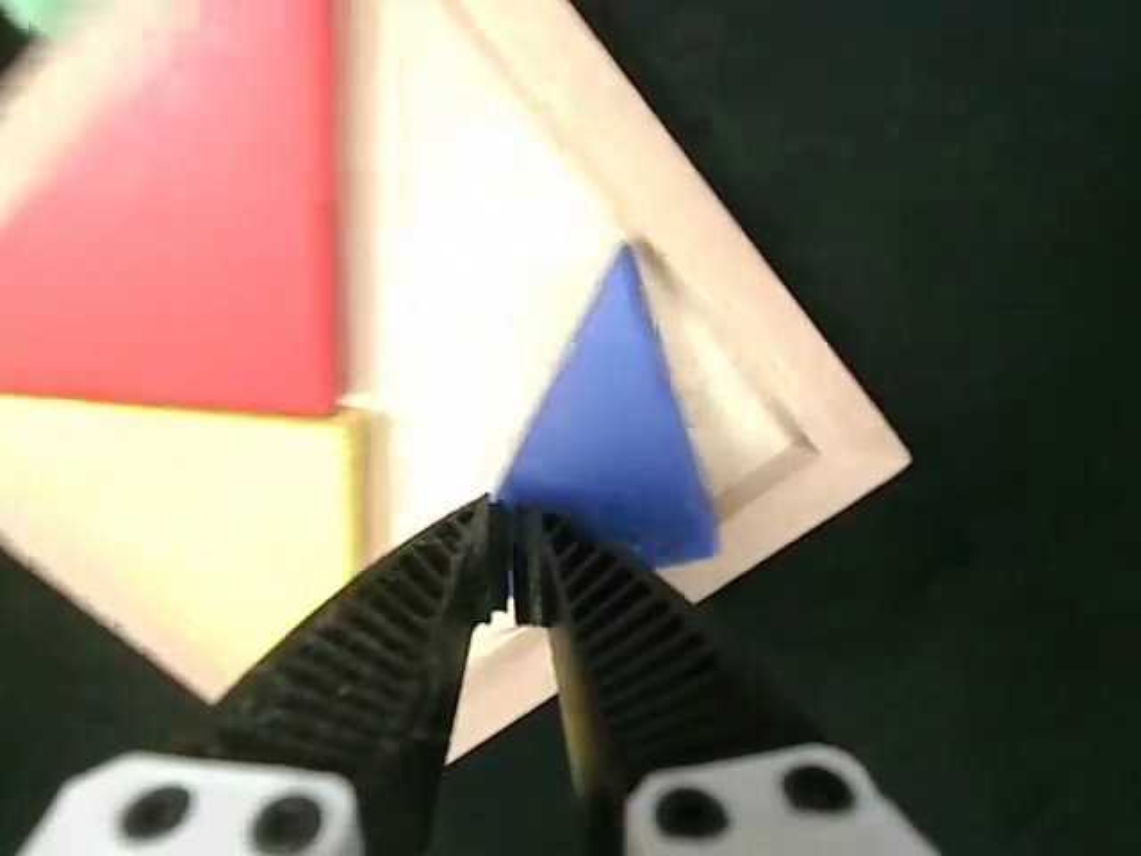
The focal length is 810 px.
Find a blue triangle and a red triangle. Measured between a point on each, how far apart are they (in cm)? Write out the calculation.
Blue triangle: at (603, 459), depth ≈ 12.8 cm
Red triangle: at (168, 275), depth ≈ 12.3 cm
Gap across the image ≈ 7.2 cm
Depth gap = 12.8 - 12.3 = 0.5 cm
Distance = √(gap across the image² + depth gap²) = √(7.2² + 0.5²) = 7.2 cm
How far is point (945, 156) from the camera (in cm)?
11.9
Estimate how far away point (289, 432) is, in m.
0.134
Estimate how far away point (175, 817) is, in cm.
7.5
